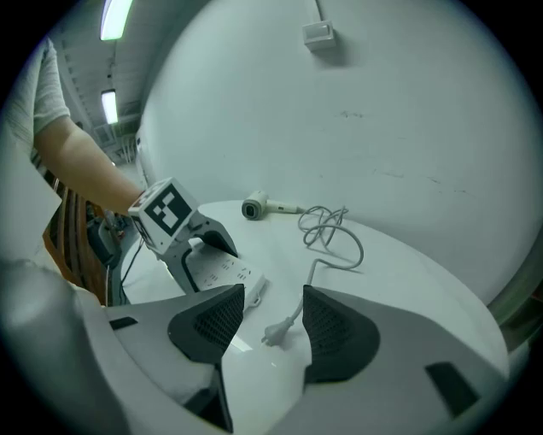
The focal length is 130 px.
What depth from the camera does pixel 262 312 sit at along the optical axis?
0.173 meters

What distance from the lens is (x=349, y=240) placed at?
0.300 m

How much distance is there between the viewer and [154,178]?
1730 millimetres

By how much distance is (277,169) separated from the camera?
47.3 centimetres

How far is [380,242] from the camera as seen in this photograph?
0.911 feet

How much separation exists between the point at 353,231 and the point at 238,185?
1.780 ft

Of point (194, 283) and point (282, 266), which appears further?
point (282, 266)

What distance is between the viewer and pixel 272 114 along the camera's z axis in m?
0.380

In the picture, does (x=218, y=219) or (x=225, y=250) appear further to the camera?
(x=218, y=219)

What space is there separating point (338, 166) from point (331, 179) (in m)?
0.047

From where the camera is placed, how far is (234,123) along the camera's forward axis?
48.3 centimetres

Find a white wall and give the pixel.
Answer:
(383, 127)

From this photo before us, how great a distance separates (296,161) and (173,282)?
481 millimetres

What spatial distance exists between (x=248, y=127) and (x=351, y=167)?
409mm

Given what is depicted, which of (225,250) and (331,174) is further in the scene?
(331,174)

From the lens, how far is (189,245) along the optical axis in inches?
7.42

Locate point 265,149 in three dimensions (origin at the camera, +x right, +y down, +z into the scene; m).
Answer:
(-0.025, -0.259, 0.463)

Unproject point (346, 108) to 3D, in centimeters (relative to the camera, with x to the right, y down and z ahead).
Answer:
(20.0, -29.6, 25.8)
